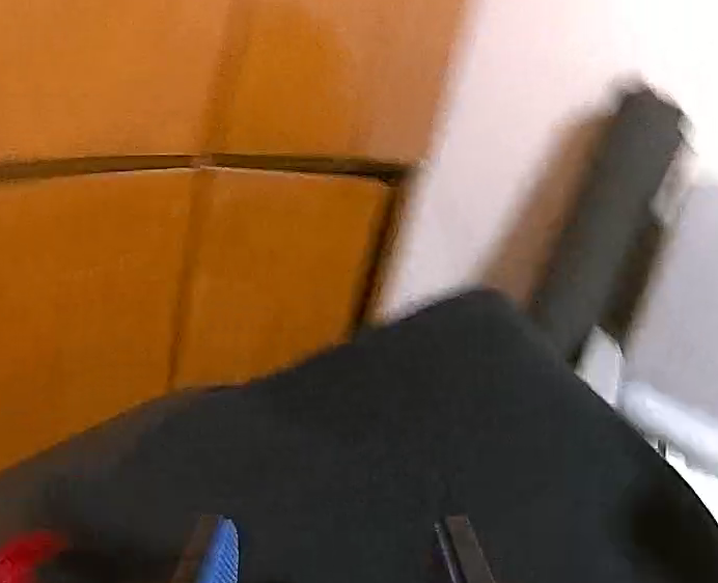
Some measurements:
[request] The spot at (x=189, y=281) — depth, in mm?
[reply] 853 mm
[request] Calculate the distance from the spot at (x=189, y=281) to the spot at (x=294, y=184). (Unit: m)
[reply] 0.246 m
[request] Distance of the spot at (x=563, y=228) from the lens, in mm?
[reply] 1263 mm
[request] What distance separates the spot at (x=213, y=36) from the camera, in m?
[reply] 0.726 m
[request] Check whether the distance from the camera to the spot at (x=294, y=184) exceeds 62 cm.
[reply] Yes
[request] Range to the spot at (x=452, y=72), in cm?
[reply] 144.3 cm
